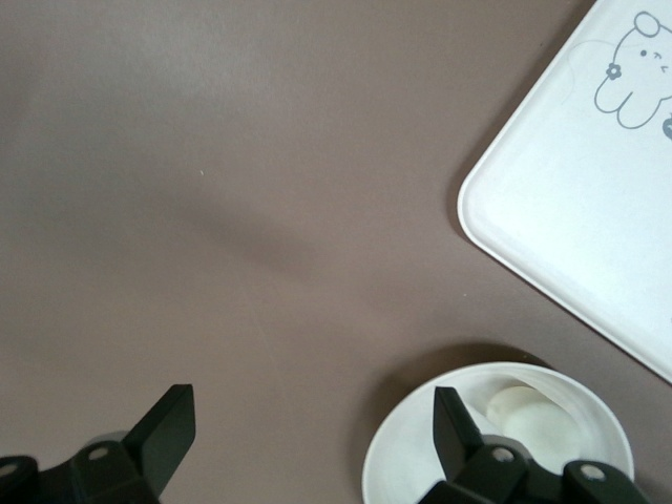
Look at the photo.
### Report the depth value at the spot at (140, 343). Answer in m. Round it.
0.31

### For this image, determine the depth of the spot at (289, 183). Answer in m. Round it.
0.29

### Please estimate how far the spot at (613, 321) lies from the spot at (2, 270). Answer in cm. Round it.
46

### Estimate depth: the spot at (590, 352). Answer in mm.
300

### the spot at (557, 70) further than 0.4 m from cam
No

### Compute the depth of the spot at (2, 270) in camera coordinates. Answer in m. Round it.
0.31

